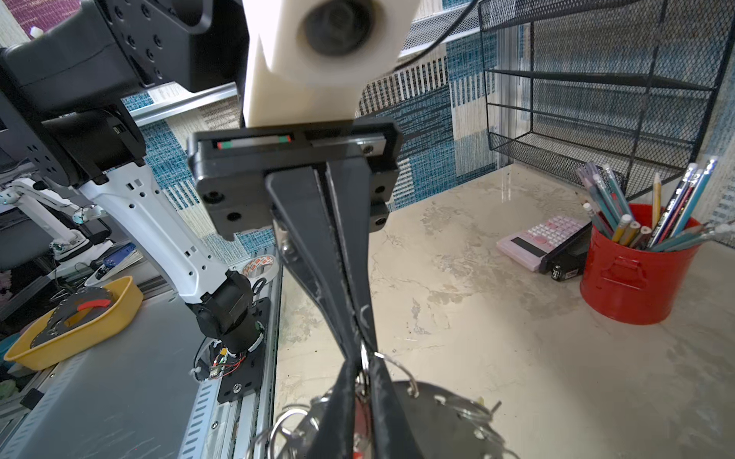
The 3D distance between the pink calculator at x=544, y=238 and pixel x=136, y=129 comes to 651 mm.
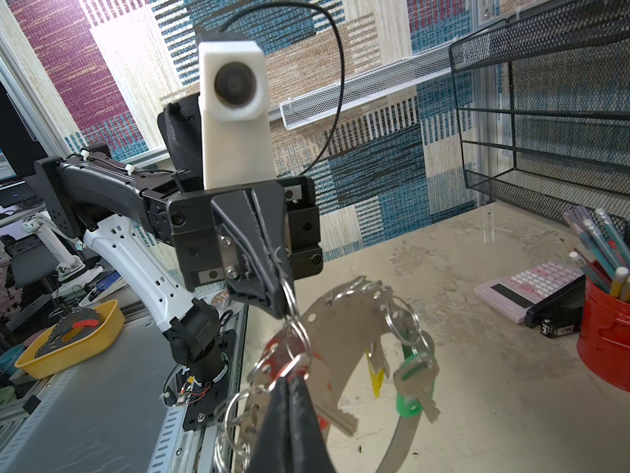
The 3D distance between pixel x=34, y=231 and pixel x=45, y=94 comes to 746 mm.
